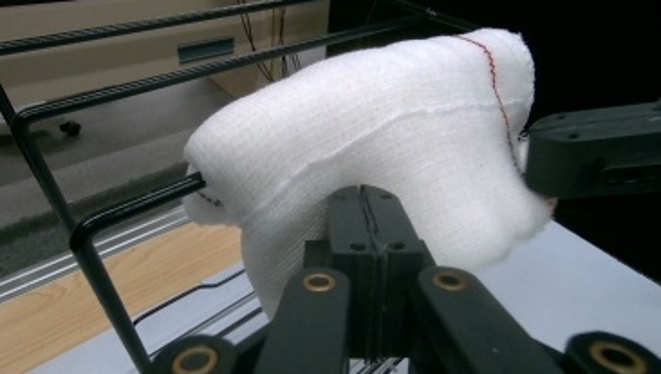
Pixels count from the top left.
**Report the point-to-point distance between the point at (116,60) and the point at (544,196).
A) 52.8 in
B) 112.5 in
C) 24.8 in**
A

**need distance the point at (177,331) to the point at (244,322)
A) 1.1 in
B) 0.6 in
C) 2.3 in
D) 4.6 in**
C

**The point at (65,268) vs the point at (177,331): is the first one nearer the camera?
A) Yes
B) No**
B

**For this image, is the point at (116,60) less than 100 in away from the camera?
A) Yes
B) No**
A

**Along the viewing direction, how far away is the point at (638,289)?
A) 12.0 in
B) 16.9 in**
B

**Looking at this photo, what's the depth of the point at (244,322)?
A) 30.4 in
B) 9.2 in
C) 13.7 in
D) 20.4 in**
C

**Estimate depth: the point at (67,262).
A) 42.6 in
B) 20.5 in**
A

